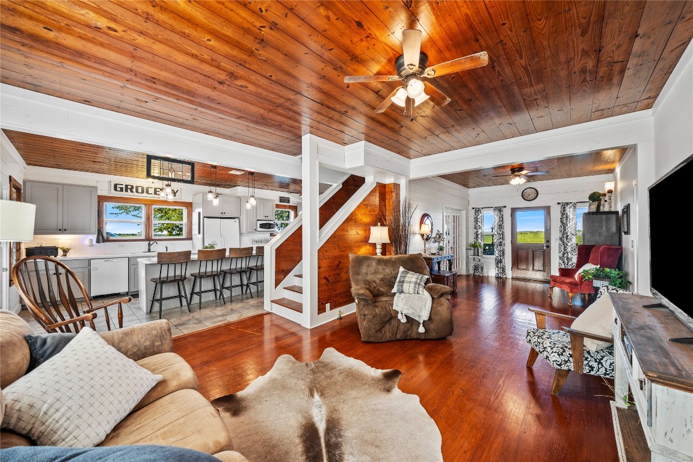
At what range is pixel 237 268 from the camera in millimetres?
5449

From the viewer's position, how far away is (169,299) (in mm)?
4711

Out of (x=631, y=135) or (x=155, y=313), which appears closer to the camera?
(x=631, y=135)

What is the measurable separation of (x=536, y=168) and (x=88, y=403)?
724 centimetres

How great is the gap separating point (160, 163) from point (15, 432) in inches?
130

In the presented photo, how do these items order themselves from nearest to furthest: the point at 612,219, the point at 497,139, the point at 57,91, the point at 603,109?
the point at 57,91, the point at 603,109, the point at 497,139, the point at 612,219

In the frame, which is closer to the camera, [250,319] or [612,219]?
[250,319]

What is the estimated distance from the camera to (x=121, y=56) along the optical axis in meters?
2.10

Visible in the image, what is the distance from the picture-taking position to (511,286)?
6422mm

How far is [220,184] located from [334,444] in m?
6.55

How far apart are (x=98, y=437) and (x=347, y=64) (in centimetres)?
268

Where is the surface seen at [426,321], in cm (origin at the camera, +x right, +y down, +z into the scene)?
(96, 109, 325)

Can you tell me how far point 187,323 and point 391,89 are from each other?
4.10 metres

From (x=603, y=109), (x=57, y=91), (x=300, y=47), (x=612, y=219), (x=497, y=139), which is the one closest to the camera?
(x=300, y=47)

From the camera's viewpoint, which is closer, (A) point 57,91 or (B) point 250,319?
(A) point 57,91

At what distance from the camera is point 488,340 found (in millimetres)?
3273

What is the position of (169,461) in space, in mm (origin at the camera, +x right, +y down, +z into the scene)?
(-458, 597, 701)

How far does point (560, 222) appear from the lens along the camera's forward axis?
6.83 m

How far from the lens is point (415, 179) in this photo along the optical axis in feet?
19.3

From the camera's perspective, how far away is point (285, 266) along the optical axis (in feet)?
16.0

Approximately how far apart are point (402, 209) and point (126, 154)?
15.2ft

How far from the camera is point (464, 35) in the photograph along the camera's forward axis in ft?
6.22

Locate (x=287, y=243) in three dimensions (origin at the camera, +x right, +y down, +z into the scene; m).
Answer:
(-1.08, 0.22, 4.92)
